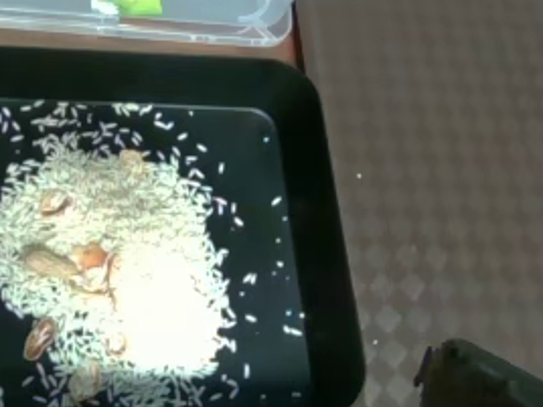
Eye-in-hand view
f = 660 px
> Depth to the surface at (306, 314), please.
14.4 in
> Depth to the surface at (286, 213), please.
15.0 in
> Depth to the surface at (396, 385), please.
14.5 in
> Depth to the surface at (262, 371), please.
13.6 in
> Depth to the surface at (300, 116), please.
15.1 in
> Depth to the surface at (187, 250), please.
13.8 in
